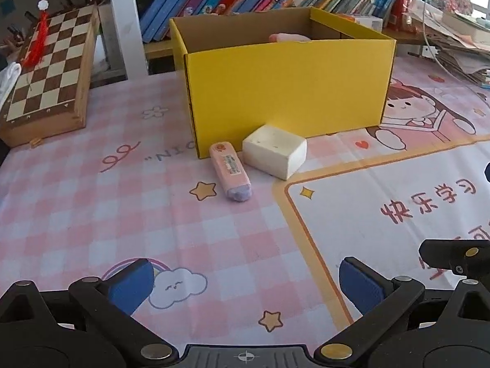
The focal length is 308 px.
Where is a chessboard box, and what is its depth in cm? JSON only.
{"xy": [48, 75], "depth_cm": 37.7}
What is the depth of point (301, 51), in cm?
27.2
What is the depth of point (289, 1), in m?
0.567
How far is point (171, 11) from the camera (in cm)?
53.0
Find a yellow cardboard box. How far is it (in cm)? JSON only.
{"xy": [284, 84], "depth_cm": 29.2}
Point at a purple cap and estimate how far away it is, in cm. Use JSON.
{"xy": [229, 169], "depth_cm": 28.3}
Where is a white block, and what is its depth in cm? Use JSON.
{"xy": [275, 149], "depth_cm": 28.7}
